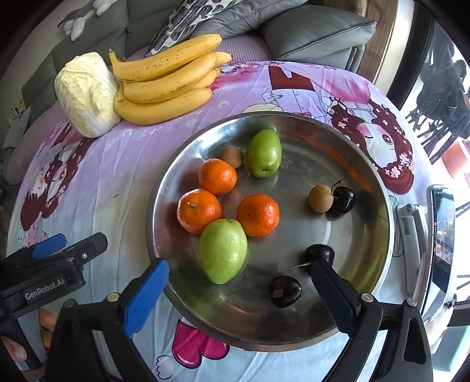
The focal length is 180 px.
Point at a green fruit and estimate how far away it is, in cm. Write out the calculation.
Location: (222, 241)
Edges: (199, 248), (246, 254)
Size in the image = sqrt((246 - 199)**2 + (254 - 248)**2) = 47 px
Real size ~ 3.6 cm
Depth = focal length * real size / size in the image = 180 * 3.6 / 47 = 13.8 cm
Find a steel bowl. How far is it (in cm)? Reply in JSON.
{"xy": [237, 312], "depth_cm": 13.3}
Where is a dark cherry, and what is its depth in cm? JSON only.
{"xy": [284, 288], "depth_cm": 12.7}
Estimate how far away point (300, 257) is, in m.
0.153
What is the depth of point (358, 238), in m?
0.149
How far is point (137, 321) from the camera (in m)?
0.063
